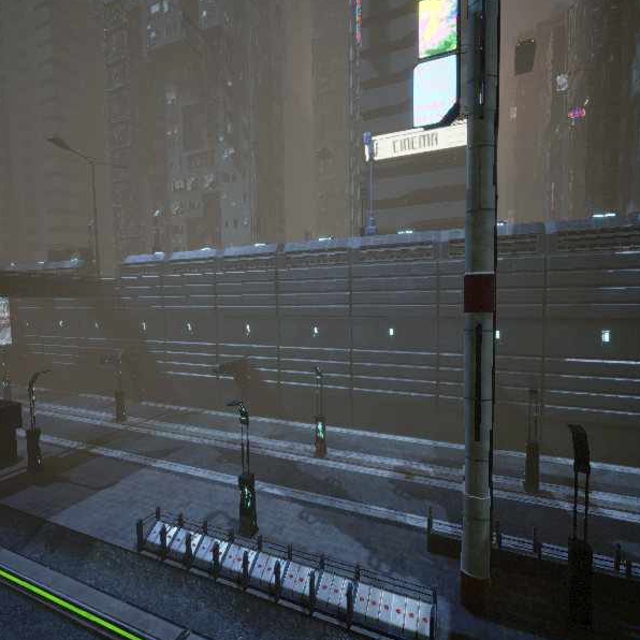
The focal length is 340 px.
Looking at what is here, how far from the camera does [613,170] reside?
28.0 m

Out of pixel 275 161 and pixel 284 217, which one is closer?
pixel 275 161

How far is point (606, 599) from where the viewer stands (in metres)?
10.6

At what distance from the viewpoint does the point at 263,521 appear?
49.1 ft

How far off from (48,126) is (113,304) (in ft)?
152

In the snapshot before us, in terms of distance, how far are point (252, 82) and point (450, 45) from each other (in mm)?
42929

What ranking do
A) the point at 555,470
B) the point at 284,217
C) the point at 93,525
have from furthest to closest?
1. the point at 284,217
2. the point at 555,470
3. the point at 93,525

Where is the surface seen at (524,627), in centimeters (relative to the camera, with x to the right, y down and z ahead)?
(593, 890, 982)

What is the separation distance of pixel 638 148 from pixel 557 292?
17452 millimetres

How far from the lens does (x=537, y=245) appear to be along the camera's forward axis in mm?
20206

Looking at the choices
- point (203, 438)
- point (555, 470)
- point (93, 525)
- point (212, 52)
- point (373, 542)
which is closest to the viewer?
point (373, 542)

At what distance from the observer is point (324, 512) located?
50.7 feet

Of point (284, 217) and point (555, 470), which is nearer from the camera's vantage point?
point (555, 470)

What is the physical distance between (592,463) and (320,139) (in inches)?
2568

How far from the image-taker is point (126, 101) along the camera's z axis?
162 ft

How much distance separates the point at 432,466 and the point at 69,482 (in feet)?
64.8

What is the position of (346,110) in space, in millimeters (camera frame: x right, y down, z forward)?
(4944, -38953, 63607)

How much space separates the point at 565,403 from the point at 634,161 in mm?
21227

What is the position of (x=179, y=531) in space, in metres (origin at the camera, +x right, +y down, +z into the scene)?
(-5.41, 8.16, 13.44)

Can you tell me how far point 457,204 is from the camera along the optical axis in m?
32.0

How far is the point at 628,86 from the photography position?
2745 centimetres

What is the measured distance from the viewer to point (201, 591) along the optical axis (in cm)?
1187

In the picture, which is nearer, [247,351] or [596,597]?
[596,597]
